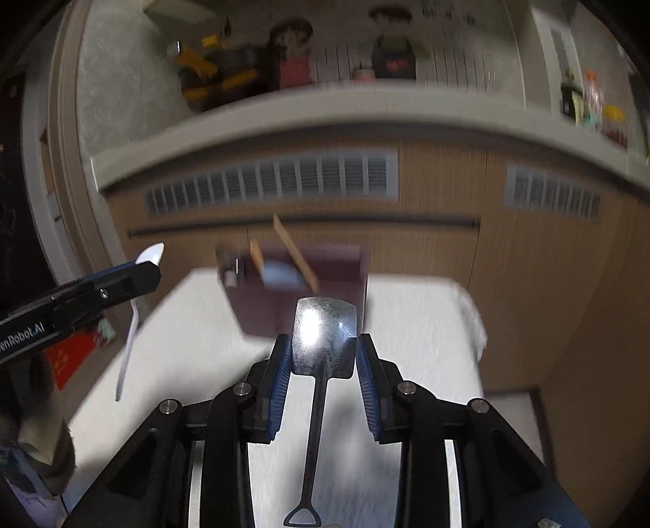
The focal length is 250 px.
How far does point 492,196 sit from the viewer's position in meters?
0.337

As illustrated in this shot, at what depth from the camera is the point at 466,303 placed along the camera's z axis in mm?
420

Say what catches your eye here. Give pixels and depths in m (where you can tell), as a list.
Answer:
- metal shovel-shaped spoon (323,337): 0.121 m
- white table (406,325): 0.347 m
- dark maroon organizer box (297,293)

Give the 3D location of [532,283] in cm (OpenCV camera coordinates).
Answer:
(43.9, 1.8, 39.0)

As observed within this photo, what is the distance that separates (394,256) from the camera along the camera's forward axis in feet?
1.441

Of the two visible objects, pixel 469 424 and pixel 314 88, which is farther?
pixel 314 88

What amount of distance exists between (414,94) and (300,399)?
1.405ft

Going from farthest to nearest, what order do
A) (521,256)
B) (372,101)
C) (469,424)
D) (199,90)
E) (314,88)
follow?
(314,88)
(199,90)
(521,256)
(372,101)
(469,424)

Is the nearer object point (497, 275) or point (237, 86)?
point (497, 275)

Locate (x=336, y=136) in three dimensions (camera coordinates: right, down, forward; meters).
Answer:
(0.020, -0.219, 0.352)

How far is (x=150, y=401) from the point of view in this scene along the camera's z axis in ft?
0.813

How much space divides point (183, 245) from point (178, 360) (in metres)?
0.322

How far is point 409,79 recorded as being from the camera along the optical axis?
0.657 m

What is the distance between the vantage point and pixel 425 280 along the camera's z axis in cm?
43.8

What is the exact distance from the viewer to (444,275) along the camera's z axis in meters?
0.433

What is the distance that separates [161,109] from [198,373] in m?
0.943

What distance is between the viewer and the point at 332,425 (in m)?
0.229

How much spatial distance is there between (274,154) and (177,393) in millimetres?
398
